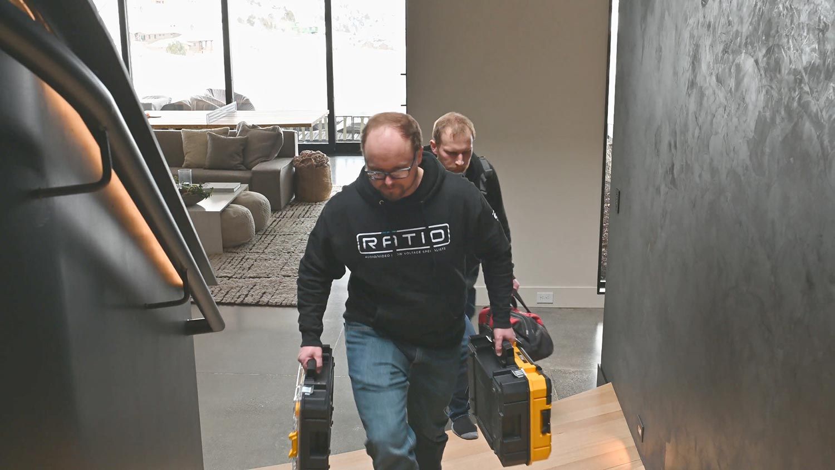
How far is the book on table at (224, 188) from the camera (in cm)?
827.3
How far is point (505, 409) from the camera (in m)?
2.383
